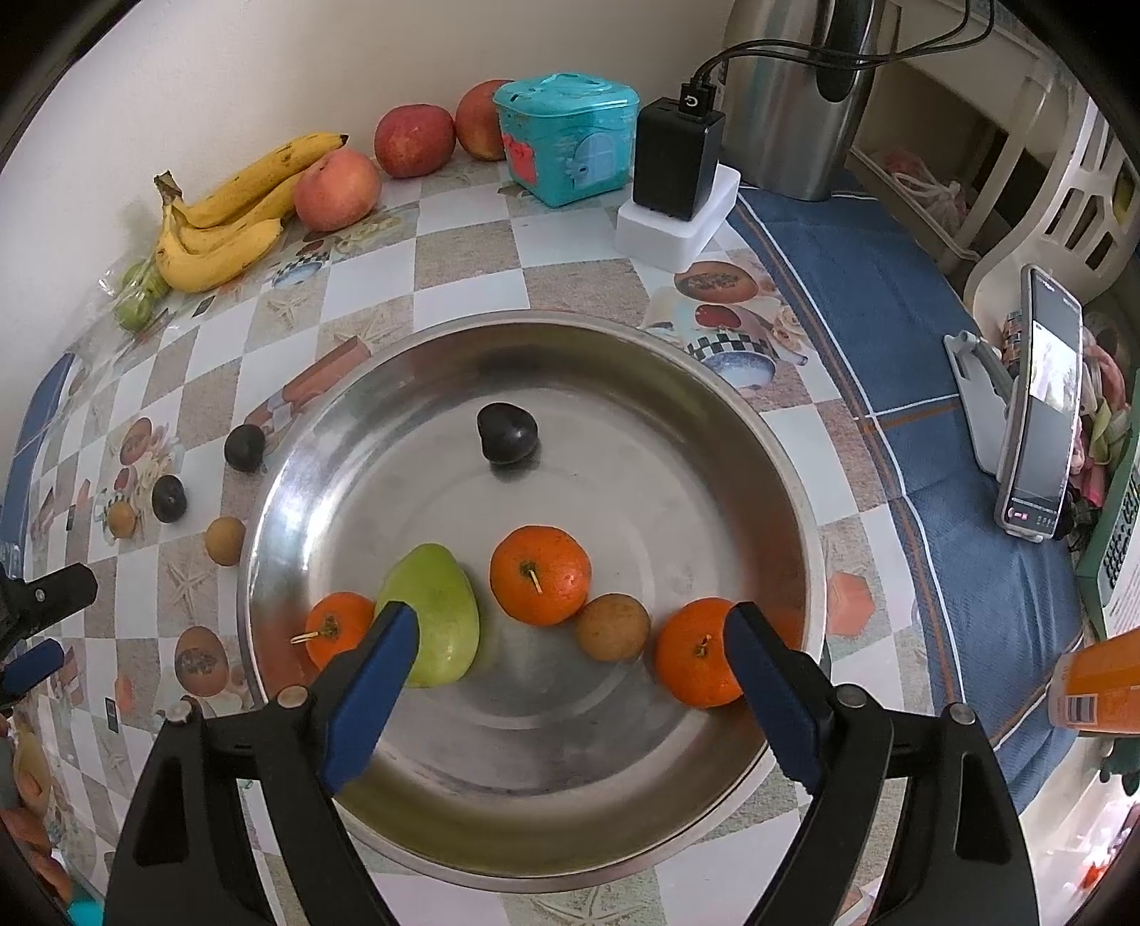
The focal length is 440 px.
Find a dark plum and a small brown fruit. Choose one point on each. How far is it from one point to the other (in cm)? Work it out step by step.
Dark plum: pixel (506, 433), depth ≈ 18.0 cm
Small brown fruit: pixel (613, 629), depth ≈ 14.8 cm
Difference in the image plane ≈ 8.4 cm
Depth difference = 18.0 − 14.8 = 3.2 cm
Straight-line distance = √(difference in the image plane² + depth difference²) = √(8.4² + 3.2²) = 9.0 cm
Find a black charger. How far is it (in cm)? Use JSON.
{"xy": [677, 154], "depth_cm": 17.2}
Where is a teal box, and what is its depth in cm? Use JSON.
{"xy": [567, 139], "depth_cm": 21.0}
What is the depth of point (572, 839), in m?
0.124
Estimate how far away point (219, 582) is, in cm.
18.0
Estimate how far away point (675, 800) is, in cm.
12.7
